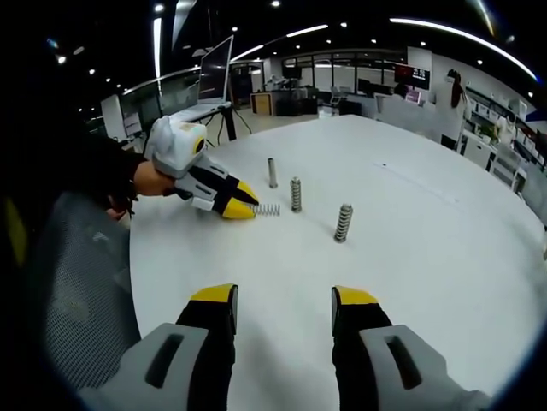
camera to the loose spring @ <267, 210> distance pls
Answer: 29.8 centimeters.
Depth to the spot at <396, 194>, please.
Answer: 30.8 centimeters.
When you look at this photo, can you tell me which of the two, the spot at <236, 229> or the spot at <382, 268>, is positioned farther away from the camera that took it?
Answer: The spot at <236, 229>.
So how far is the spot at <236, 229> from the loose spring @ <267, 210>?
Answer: 6.1 centimeters.
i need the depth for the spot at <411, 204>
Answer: 28.2 centimeters.
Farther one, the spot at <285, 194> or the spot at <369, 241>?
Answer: The spot at <285, 194>.
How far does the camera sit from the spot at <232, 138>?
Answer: 74.4 centimeters.
